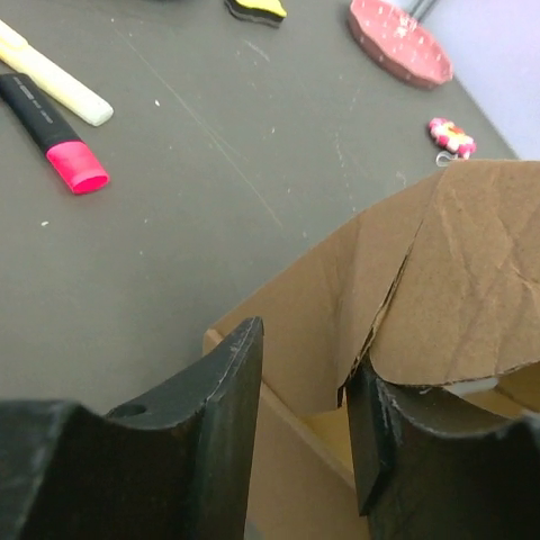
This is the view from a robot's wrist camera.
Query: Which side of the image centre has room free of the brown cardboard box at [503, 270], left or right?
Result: Left
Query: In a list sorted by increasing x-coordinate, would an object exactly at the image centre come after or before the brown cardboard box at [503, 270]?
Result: Before
